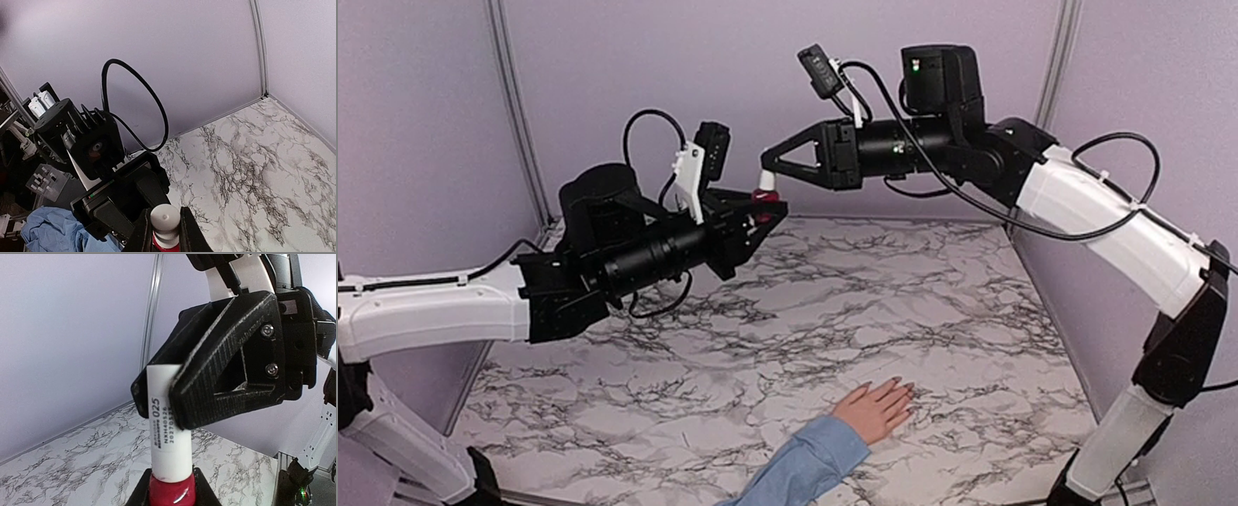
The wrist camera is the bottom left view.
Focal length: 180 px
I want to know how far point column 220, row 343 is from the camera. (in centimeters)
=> 6.4 centimeters
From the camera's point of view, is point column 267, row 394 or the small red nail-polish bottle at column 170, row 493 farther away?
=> Point column 267, row 394
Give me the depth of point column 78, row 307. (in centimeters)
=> 49.3 centimeters
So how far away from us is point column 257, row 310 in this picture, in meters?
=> 0.074 meters
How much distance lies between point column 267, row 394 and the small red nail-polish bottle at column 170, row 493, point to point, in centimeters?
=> 7.0 centimeters
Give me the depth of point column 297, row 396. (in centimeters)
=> 9.3 centimeters
